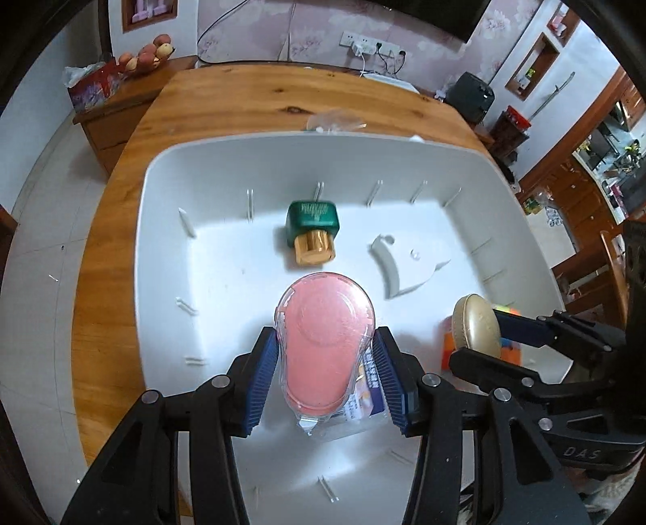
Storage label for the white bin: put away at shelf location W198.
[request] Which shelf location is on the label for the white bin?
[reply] The label gives shelf location W198.
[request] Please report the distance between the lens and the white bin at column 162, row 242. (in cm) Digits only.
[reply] 13.7
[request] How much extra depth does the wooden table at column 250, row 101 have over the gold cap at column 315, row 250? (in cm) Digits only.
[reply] 11.2
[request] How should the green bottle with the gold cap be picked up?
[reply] Grip its body gently, keeping the cap closed
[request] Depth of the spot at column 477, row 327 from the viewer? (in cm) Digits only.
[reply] 12.0
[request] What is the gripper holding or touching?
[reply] A clear package with something pink inside
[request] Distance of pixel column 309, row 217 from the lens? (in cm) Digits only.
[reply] 17.5
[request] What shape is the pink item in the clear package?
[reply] It is a rounded oval.
